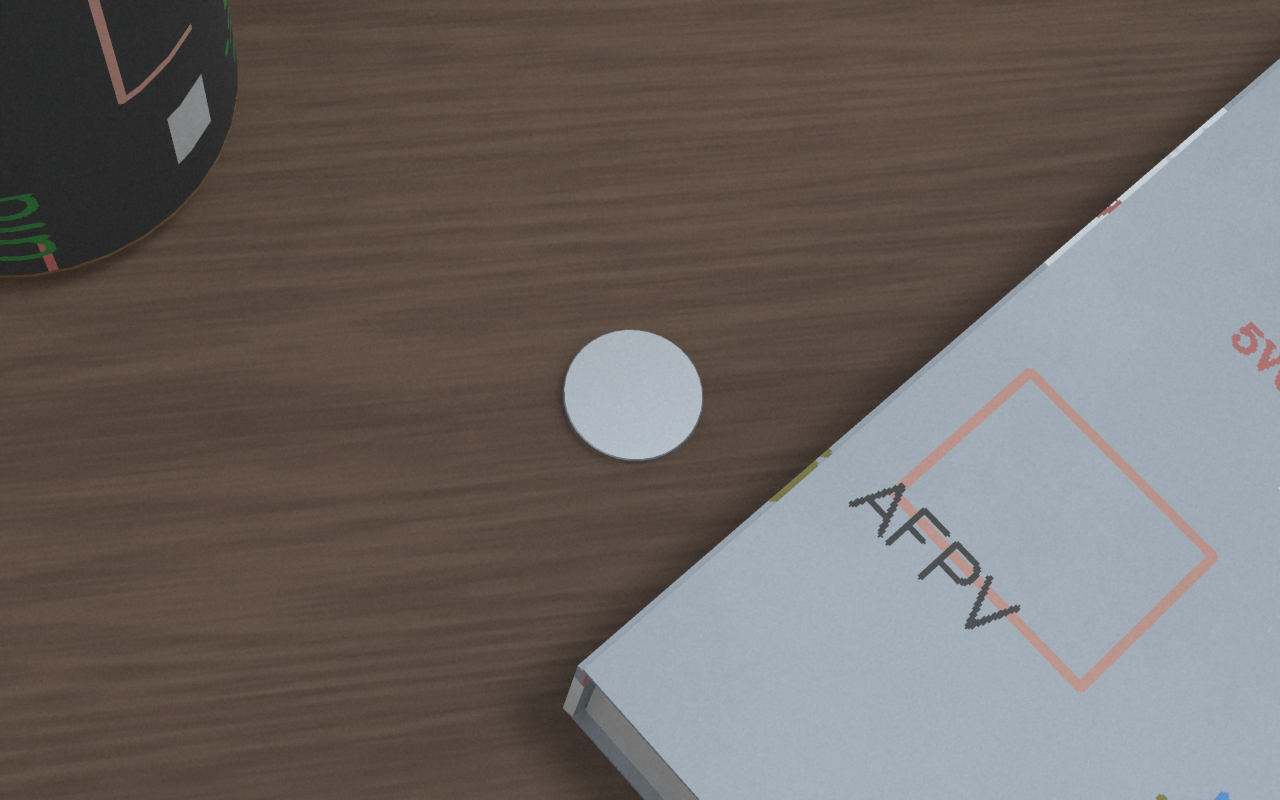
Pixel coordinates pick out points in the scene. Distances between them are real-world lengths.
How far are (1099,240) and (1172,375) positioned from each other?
2.3 centimetres

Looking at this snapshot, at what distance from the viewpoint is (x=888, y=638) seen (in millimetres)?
250

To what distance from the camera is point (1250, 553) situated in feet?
0.852

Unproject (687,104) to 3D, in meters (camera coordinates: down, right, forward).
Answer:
(-0.049, 0.008, 0.308)

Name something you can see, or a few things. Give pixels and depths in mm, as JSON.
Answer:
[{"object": "coin", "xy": [632, 396], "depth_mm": 286}]

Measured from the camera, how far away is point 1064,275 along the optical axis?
0.272 metres

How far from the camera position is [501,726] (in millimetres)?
268

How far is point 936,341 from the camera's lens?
0.298 meters

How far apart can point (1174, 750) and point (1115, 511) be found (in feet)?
0.110

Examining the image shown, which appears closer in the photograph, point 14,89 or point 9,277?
point 14,89

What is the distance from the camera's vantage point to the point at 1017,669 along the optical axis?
250 mm

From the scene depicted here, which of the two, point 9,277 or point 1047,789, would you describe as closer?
point 1047,789

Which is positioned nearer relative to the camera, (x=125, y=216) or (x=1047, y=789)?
(x=1047, y=789)

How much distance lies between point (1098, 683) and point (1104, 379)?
0.145ft

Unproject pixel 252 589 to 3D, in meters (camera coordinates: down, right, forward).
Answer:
(0.027, -0.056, 0.271)

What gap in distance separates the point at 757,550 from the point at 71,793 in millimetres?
100

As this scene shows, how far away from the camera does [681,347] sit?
0.292 meters

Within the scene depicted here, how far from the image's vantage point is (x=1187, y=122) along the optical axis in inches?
12.50
